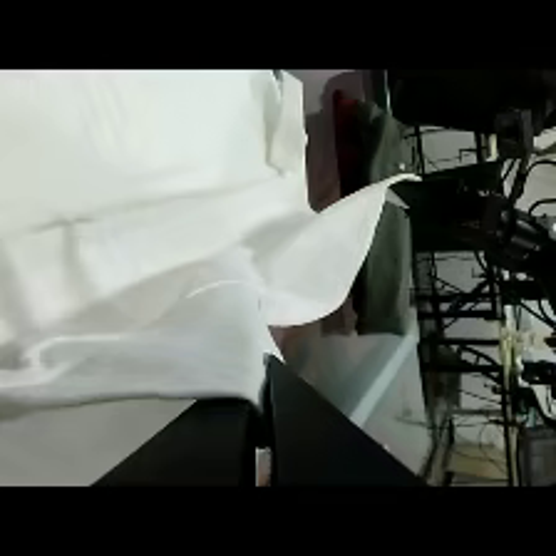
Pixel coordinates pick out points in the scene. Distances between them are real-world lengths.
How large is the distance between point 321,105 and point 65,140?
50.3cm

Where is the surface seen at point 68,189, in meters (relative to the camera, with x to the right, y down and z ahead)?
(-0.126, -0.065, 0.395)

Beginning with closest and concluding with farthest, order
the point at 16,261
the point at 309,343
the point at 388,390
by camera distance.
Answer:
1. the point at 16,261
2. the point at 309,343
3. the point at 388,390

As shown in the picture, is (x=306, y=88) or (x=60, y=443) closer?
(x=60, y=443)

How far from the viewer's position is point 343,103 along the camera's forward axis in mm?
892

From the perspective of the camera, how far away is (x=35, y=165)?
373mm

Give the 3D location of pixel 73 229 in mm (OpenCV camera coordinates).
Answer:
(-123, -38, 394)

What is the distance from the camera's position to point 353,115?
88.8cm

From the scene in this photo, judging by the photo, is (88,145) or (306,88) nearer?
(88,145)

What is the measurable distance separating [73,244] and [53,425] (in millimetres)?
117

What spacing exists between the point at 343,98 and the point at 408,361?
0.55 m

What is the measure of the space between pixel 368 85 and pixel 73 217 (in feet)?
2.46

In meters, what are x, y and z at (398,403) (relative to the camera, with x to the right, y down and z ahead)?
(0.259, 0.216, 1.111)

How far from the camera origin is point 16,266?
35.2cm

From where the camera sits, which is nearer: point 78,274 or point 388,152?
point 78,274

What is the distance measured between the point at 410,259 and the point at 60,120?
2.201ft

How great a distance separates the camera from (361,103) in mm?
889

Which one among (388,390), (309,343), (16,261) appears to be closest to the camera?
(16,261)

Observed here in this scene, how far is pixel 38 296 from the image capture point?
0.36 meters

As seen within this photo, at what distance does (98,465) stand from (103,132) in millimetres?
235

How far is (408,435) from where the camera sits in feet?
3.83

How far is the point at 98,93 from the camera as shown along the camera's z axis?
1.398ft

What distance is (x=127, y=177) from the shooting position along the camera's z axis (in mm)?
449
